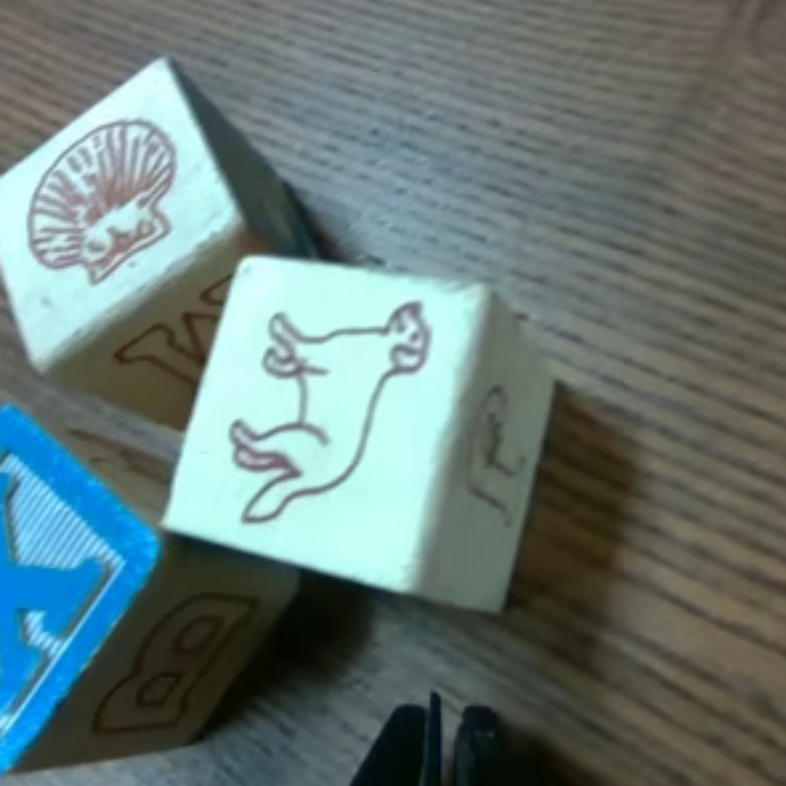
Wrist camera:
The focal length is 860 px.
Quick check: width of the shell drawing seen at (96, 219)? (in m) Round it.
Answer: 0.02 m
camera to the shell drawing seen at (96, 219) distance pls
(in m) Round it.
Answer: 0.10 m
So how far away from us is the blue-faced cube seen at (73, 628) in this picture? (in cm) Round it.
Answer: 9 cm
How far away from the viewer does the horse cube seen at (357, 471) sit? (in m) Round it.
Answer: 0.08 m
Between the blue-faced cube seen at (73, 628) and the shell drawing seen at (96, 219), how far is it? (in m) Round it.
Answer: 0.05 m
